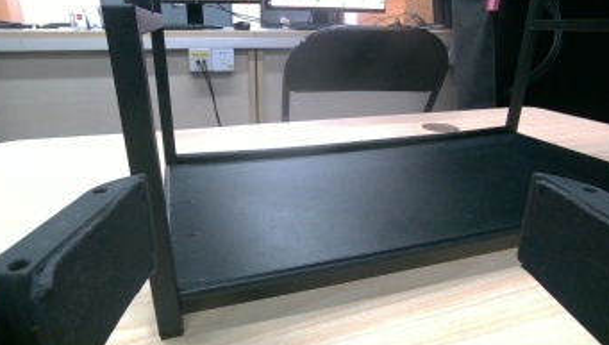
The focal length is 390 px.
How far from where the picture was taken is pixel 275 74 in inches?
62.88

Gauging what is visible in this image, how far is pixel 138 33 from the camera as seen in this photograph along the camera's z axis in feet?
0.453

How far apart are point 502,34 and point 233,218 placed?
1.528m

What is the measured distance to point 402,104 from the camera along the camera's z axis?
5.793 feet

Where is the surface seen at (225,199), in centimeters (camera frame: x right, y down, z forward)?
(-6.3, 2.1, 30.9)

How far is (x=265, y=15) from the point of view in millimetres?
1833

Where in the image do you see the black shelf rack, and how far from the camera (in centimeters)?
(349, 208), 30.0 centimeters

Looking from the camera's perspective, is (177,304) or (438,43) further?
(438,43)

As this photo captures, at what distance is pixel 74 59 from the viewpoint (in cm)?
131.5

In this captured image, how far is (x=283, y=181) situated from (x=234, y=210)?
0.216ft

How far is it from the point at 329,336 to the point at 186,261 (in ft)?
0.305

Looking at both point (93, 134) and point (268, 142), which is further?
point (93, 134)

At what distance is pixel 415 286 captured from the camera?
23.4cm

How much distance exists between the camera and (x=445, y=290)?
23.0 cm

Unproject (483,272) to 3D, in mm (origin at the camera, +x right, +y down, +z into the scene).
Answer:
(112, 63, 247)

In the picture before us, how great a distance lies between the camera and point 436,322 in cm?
20.5

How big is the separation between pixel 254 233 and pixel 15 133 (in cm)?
145.2

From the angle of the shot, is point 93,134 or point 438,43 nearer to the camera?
point 438,43
